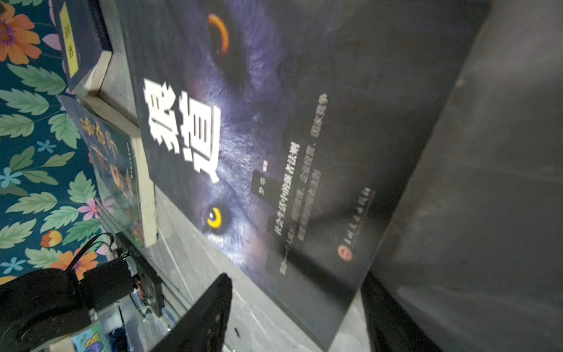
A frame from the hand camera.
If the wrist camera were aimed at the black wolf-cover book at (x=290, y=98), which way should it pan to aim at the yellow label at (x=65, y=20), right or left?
left
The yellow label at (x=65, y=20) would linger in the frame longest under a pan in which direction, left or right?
left
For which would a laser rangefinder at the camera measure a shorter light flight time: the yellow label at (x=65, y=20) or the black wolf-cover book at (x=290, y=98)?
the black wolf-cover book
